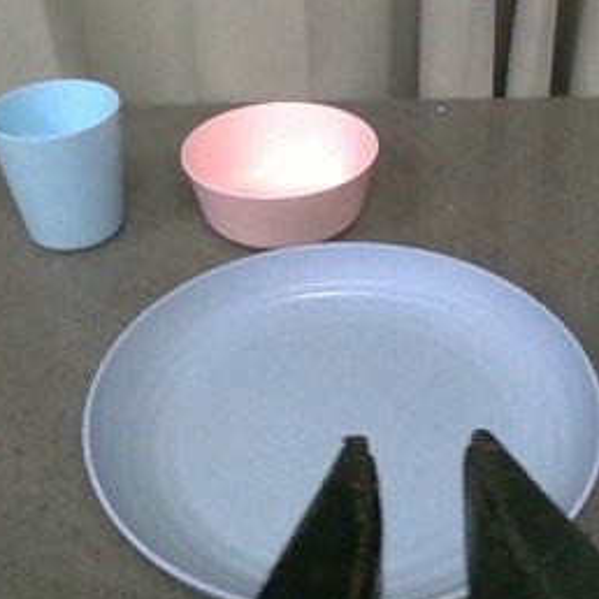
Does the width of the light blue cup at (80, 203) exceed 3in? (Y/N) N
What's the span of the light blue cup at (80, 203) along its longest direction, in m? 0.101
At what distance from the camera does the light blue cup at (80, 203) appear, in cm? 52.5
